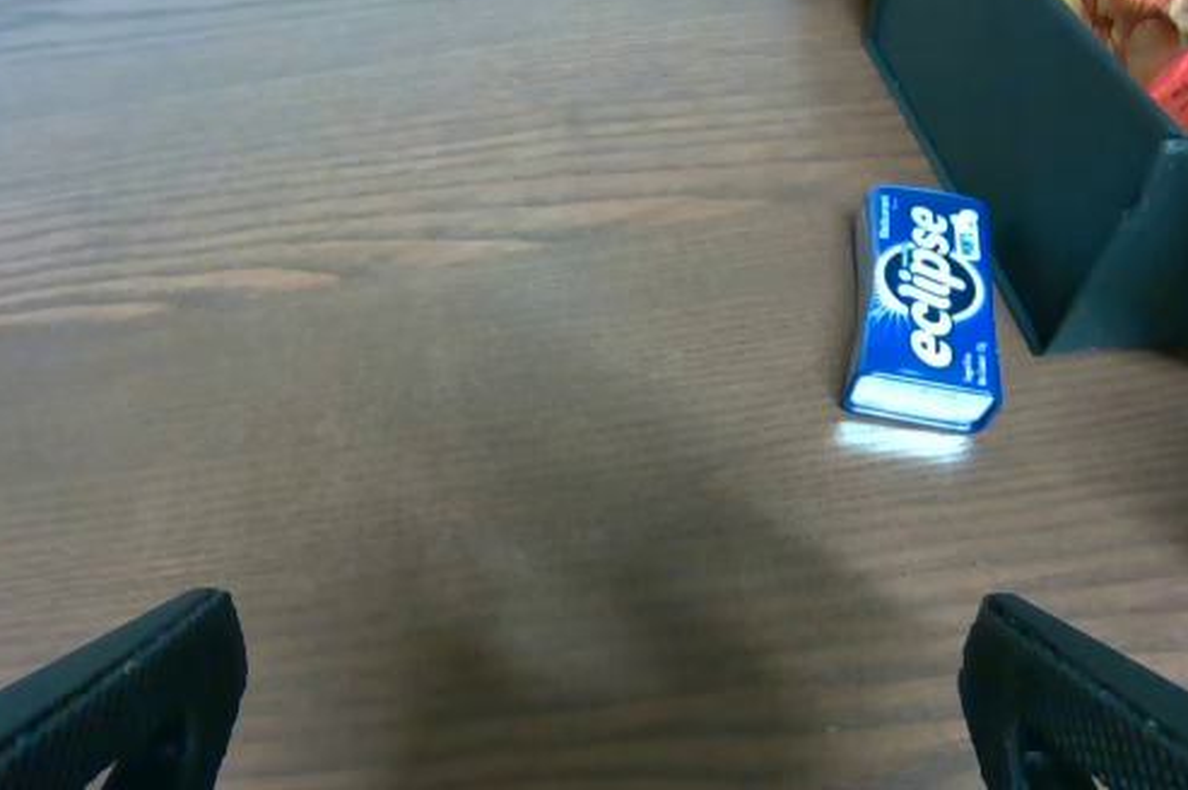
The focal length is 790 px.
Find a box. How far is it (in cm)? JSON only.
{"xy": [1165, 249], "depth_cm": 20.1}
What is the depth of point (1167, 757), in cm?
6.2
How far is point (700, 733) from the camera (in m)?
0.180
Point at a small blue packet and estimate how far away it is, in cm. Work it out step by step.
Location: (924, 372)
Edges: (861, 304), (993, 313)
Apparent span = √((993 − 861)² + (313 − 304)²) = 132 px
Physical span ≈ 3.7 cm
Distance from the camera = focal length × physical span / apparent span = 790 × 3.7 / 132 = 22.1 cm
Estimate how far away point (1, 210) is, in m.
0.318
